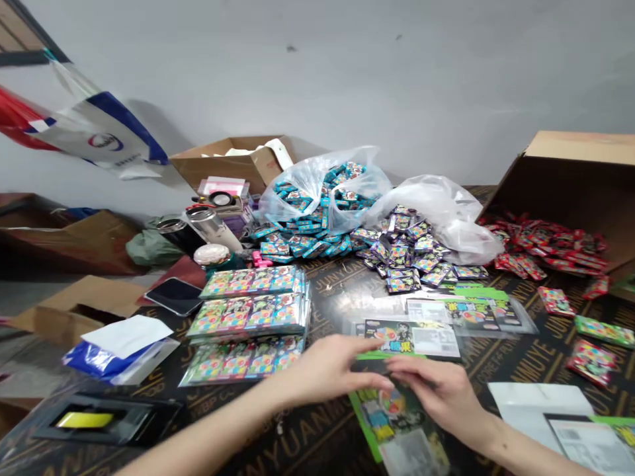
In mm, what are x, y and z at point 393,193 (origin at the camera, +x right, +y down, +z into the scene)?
(213, -164, 547)

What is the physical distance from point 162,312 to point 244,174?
1.846 feet

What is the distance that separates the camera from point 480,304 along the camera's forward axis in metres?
0.43

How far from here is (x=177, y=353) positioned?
0.49 meters

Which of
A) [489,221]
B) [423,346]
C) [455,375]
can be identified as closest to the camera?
[455,375]

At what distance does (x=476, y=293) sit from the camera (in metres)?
0.46

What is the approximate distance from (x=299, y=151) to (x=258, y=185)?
0.41 metres

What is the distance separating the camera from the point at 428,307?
0.45 meters

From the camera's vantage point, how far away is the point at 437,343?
388 mm

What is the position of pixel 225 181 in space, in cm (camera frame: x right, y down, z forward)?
(-29.2, -24.6, 73.7)

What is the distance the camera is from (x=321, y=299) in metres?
0.54

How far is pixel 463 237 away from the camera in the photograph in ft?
1.64

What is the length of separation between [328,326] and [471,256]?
45.4cm

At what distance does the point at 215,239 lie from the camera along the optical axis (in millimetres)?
625

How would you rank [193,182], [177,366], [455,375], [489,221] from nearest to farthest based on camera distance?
[455,375]
[177,366]
[489,221]
[193,182]

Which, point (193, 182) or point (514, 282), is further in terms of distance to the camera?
point (193, 182)

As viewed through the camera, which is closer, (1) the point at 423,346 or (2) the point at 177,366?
(1) the point at 423,346

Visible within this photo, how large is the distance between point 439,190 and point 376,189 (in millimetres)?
183

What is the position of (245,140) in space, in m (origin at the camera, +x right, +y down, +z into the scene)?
(-0.307, -0.574, 0.976)

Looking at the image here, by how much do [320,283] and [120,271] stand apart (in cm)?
192.7

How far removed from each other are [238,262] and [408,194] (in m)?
0.55

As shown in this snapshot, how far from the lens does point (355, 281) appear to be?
560 millimetres

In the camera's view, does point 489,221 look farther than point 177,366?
Yes
